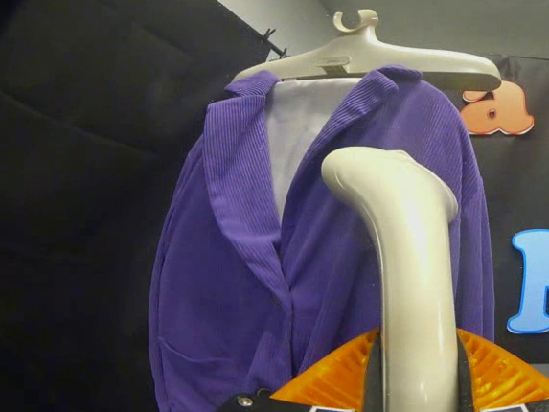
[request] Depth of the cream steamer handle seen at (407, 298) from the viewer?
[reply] 11.1 centimeters.
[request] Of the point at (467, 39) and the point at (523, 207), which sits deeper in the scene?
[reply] The point at (467, 39).
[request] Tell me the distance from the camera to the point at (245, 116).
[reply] 32.9 centimeters.
